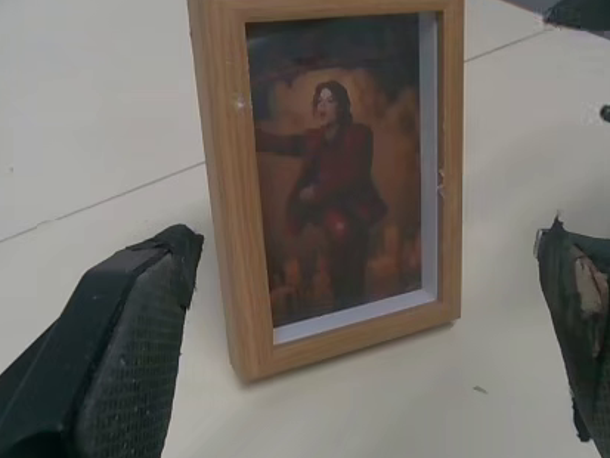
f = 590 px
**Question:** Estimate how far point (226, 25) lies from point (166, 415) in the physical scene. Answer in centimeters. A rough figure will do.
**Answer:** 14cm

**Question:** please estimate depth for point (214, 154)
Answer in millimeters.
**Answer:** 211mm

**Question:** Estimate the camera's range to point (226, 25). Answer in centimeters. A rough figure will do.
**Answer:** 19cm

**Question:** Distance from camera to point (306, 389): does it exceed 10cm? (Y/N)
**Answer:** Y

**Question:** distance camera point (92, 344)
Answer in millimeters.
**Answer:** 67mm

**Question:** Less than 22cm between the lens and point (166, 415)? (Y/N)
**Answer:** Y

